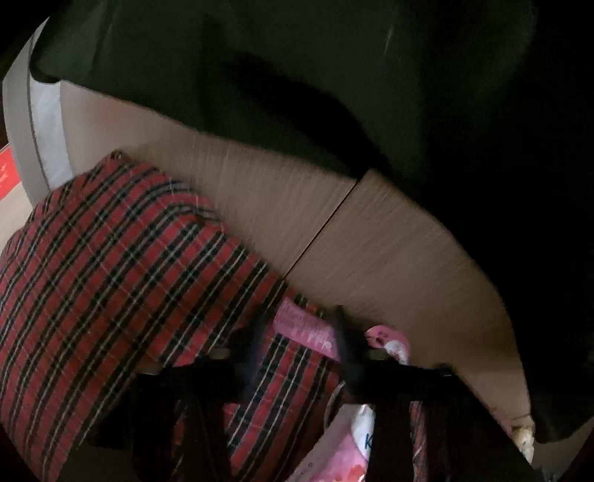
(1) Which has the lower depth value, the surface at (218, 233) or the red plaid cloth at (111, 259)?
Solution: red plaid cloth at (111, 259)
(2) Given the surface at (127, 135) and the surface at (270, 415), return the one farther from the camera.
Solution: surface at (127, 135)
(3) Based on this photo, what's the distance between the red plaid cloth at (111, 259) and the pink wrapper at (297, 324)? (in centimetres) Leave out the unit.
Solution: 11.0
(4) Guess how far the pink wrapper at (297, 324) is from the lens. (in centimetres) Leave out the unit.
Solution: 12.3
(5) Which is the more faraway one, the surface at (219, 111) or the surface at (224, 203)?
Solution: surface at (224, 203)
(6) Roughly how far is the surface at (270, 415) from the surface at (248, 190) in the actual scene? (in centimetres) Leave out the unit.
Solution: 12.1
